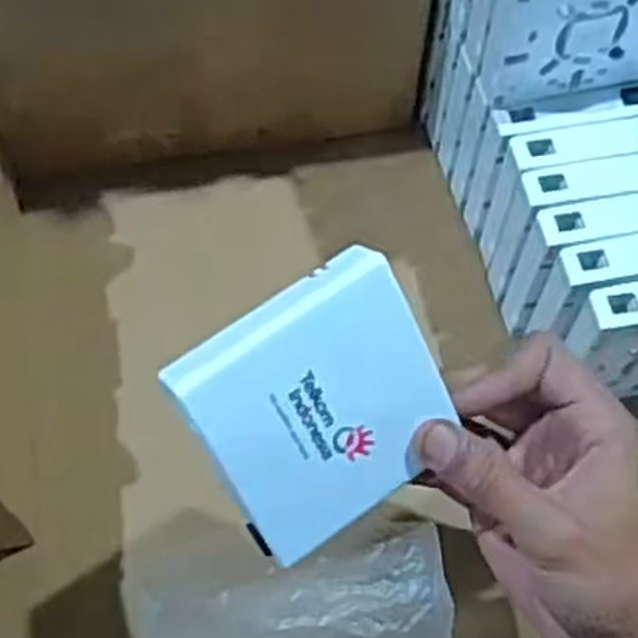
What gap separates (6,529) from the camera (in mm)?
439

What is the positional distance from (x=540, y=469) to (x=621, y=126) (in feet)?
0.61

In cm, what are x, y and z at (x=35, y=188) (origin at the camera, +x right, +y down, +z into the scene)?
(-15.7, -7.1, 54.1)

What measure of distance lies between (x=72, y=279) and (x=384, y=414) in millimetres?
238

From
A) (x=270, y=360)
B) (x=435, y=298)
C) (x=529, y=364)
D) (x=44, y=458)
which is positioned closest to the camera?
(x=270, y=360)

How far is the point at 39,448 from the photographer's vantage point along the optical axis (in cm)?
47.3

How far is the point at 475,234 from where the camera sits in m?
0.53

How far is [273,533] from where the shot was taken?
0.34 meters

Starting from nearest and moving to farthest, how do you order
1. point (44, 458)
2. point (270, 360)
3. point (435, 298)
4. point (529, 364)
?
point (270, 360)
point (529, 364)
point (44, 458)
point (435, 298)

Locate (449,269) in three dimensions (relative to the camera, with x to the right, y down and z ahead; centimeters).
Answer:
(7.1, -2.6, 52.5)

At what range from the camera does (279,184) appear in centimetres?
55.9

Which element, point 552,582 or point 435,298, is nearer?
point 552,582

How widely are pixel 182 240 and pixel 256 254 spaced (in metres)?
0.04

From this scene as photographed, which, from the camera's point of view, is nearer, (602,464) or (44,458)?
(602,464)

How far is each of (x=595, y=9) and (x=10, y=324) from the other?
322mm

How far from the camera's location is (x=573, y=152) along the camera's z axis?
1.521 feet

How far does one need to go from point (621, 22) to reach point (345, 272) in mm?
207

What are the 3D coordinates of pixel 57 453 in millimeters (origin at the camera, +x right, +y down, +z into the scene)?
(-129, 67, 471)

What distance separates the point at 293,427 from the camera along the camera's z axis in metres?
0.33

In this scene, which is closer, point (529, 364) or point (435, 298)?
point (529, 364)

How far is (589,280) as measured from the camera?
0.43 metres

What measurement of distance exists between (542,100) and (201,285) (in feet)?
0.65

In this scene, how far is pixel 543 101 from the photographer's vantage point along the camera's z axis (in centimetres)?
47.7
